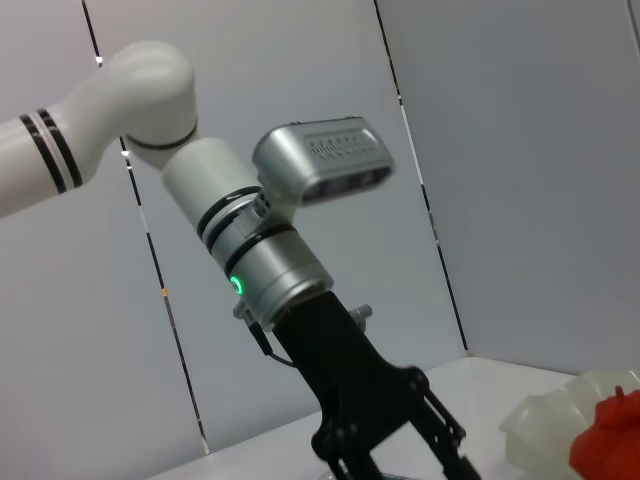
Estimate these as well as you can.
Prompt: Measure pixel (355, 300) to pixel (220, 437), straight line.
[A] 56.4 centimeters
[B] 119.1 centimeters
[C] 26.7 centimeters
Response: C

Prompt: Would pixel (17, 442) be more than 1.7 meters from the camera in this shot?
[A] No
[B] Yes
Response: A

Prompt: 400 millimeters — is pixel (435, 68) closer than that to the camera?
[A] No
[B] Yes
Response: A

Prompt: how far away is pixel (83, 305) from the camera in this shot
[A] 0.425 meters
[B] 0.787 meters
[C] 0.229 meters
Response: B

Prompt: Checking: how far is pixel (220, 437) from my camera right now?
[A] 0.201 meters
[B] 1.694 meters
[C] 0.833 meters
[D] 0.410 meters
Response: C

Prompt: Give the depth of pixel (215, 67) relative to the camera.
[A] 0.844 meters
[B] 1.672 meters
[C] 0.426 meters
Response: A

